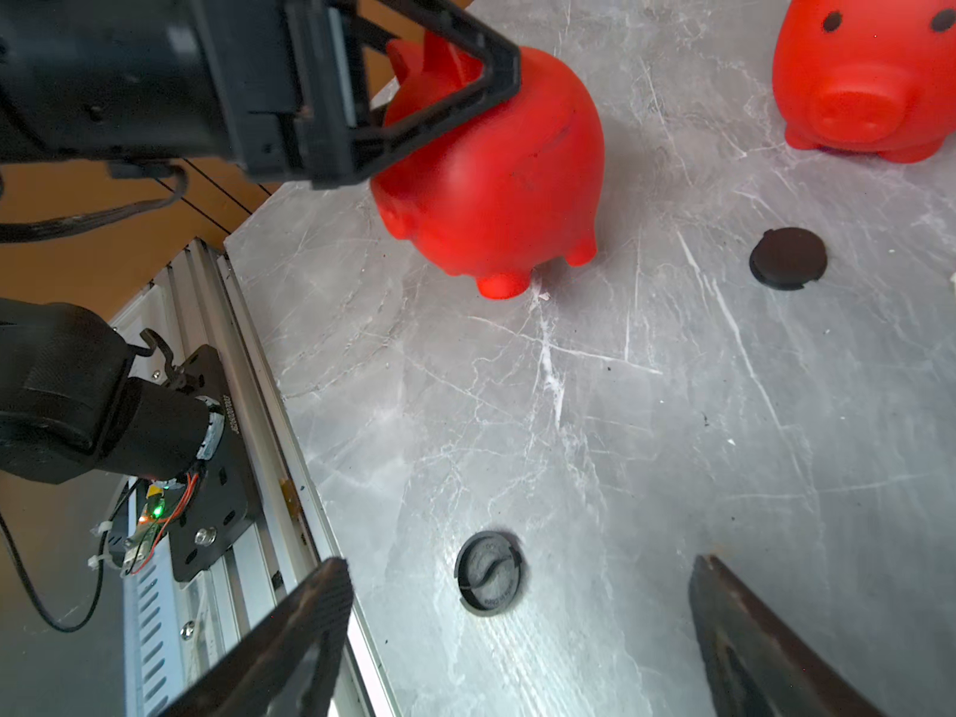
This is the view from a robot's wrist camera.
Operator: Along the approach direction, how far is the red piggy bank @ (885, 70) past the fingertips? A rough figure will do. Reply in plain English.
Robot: 140 millimetres more.
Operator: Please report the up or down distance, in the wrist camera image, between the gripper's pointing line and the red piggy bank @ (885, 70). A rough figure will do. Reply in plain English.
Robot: Offset is 111 millimetres up.
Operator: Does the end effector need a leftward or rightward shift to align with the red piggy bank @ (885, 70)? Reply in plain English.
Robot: Right.
